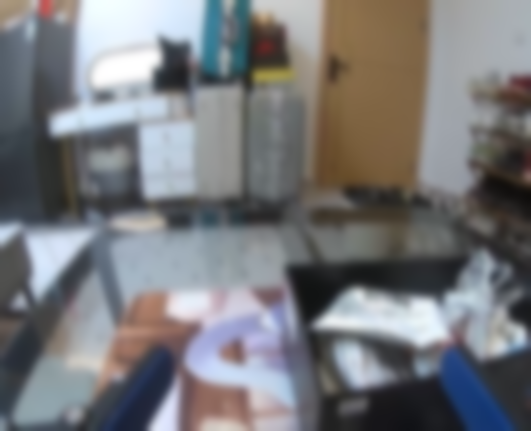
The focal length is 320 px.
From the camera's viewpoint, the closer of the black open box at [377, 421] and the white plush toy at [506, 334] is the black open box.
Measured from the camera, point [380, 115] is 2.3 m away.
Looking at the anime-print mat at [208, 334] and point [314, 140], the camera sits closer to the anime-print mat at [208, 334].
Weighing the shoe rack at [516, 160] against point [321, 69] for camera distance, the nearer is the shoe rack at [516, 160].
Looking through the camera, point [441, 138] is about 2.2 m away.
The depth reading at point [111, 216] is 1.9 m.
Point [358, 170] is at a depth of 2.5 m.
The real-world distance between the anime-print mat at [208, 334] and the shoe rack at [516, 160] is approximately 1.7 m.
